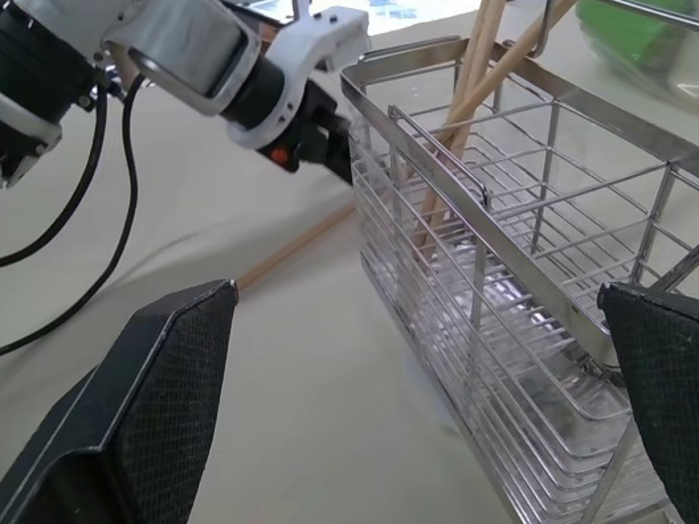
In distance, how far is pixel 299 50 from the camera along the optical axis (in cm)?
33.4

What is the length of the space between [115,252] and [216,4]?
0.630 ft

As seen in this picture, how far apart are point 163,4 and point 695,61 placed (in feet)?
1.55

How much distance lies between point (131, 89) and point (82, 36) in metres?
0.09

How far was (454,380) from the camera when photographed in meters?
0.26

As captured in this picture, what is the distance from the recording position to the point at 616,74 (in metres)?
0.56

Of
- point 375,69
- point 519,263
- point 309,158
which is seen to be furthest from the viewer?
point 309,158

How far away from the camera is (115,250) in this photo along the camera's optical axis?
15.08 inches

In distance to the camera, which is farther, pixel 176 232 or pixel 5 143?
pixel 176 232

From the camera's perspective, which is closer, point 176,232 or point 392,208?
point 392,208

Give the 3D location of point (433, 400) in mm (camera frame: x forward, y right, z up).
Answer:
(273, 44, -73)

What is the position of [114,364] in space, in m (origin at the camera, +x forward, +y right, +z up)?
(0.066, -0.030, -0.013)

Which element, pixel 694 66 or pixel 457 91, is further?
pixel 694 66

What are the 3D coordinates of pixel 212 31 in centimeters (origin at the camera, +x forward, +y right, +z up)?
(29.0, -7.7, 12.9)

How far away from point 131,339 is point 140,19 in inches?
10.23

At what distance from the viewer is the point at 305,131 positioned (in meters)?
0.35

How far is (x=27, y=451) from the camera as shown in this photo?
5.6cm

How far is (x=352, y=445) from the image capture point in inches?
10.10

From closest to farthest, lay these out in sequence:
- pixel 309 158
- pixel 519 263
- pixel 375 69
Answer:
pixel 519 263, pixel 375 69, pixel 309 158

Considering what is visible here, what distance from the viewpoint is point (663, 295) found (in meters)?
0.09

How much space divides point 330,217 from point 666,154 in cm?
25.2

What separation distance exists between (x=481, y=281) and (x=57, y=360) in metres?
0.28

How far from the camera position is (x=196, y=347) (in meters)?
0.08
